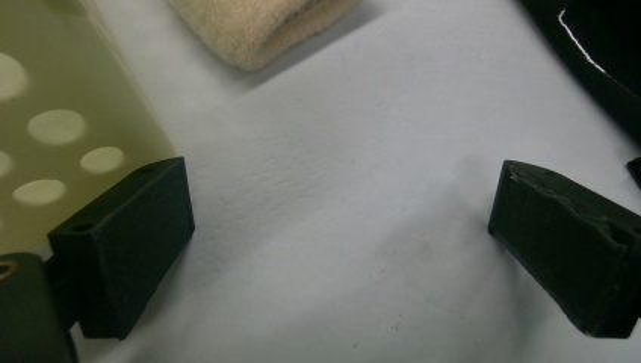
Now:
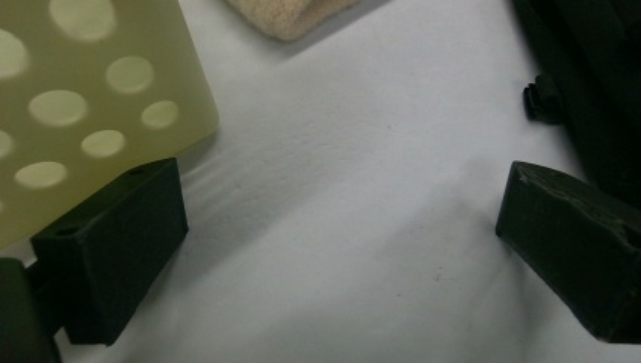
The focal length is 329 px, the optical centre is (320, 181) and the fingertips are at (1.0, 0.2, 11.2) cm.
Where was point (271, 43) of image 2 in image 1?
[234, 73]
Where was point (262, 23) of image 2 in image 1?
[223, 54]
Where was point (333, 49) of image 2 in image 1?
[298, 78]
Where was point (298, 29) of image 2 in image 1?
[261, 59]
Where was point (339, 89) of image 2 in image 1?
[303, 121]
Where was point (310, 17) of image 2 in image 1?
[274, 46]
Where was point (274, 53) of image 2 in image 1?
[237, 83]
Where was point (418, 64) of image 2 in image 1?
[386, 92]
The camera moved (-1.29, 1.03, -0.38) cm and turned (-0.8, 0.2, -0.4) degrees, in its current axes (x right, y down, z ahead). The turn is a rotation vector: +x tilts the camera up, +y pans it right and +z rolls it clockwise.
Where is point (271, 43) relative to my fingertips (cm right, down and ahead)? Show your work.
Same point in image 1: (234, 73)
Lens distortion: small
With the camera's turn undone = (234, 73) rotated by (0.8, -0.2, 0.4) degrees = (233, 67)
Parallax in x = 233 − 271 = -38 px
Pixels from centre = 233 − 320 = -87 px
Depth = (focal length × move right − pixels from centre × move ahead) ÷ parallax = (329 × (-1.29) − (-87) × (-0.38)) ÷ (-38) = (-424.41 − 33.06) ÷ (-38) = -457.47 ÷ (-38) = 12.0 cm
Right of the camera = (x − centre x) × depth ÷ focal length = (271 − 320) × 12.0 ÷ 329 = -1.8 cm
Down from the camera = (y − centre y) × depth ÷ focal length = (43 − 181) × 12.0 ÷ 329 = -5.0 cm
From the fingertips = (right, down, depth) − fingertips = (-1.8, -5.0, 12.0) − (1.0, 0.2, 11.2) = (-2.8, -5.2, 0.8) cm
Between the fingers? no
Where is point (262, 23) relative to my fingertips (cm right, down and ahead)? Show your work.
Same point in image 1: (223, 54)
Lens distortion: small
With the camera's turn undone = (223, 54) rotated by (0.8, -0.2, 0.4) degrees = (222, 48)
Parallax in x = 222 − 262 = -40 px
Pixels from centre = 222 − 320 = -98 px
Depth = (focal length × move right − pixels from centre × move ahead) ÷ parallax = (329 × (-1.29) − (-98) × (-0.38)) ÷ (-40) = (-424.41 − 37.24) ÷ (-40) = -461.65 ÷ (-40) = 11.5 cm
Right of the camera = (x − centre x) × depth ÷ focal length = (262 − 320) × 11.5 ÷ 329 = -2.0 cm
Down from the camera = (y − centre y) × depth ÷ focal length = (23 − 181) × 11.5 ÷ 329 = -5.5 cm
From the fingertips = (right, down, depth) − fingertips = (-2.0, -5.5, 11.5) − (1.0, 0.2, 11.2) = (-3.0, -5.7, 0.3) cm
Between the fingers? no
